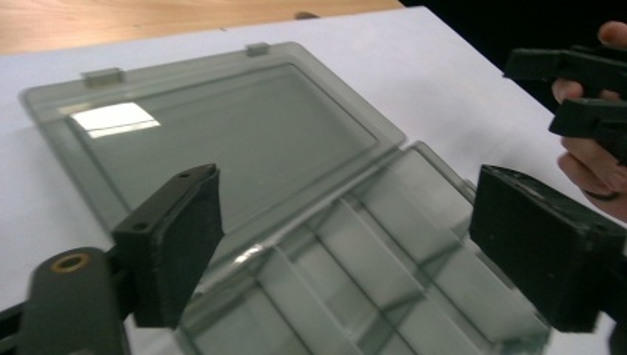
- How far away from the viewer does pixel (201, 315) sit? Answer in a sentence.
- Looking through the camera, pixel (201, 315) is about 6.1 in away.
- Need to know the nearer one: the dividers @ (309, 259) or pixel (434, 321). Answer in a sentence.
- Of the dividers @ (309, 259) and pixel (434, 321), the lower depth value goes to pixel (434, 321).
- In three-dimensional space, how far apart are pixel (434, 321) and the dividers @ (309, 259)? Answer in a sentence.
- Pixel (434, 321) and the dividers @ (309, 259) are 2.9 in apart.
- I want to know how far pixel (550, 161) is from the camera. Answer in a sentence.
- The depth of pixel (550, 161) is 15.3 in.
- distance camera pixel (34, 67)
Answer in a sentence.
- The z-distance from the camera to pixel (34, 67) is 7.8 in.
